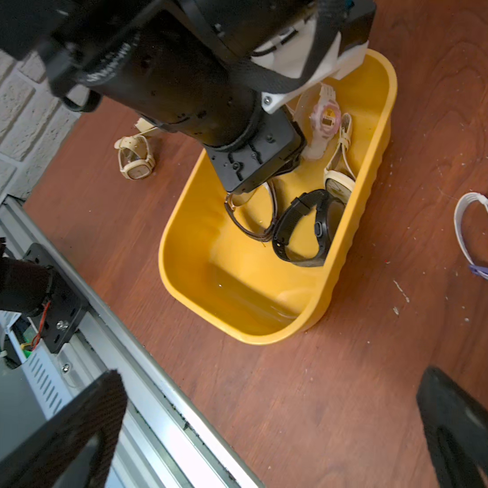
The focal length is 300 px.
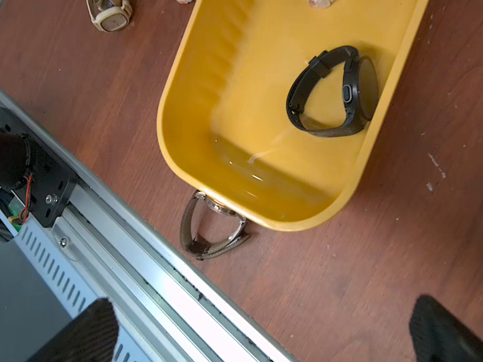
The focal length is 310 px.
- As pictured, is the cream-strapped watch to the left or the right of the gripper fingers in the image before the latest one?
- right
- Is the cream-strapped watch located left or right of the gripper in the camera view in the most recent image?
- left
